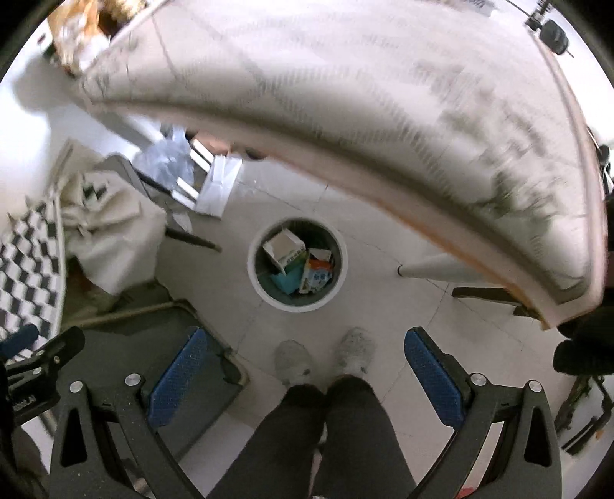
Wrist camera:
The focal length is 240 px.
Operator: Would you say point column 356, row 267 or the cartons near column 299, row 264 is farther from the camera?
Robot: point column 356, row 267
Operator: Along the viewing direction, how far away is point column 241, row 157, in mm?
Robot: around 950 millimeters
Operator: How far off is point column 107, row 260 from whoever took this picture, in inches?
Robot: around 16.8 inches
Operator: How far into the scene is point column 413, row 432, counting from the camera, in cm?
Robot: around 72.2 centimeters
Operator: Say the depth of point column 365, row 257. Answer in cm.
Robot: around 84.8 centimeters
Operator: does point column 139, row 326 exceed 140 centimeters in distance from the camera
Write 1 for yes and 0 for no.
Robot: 0
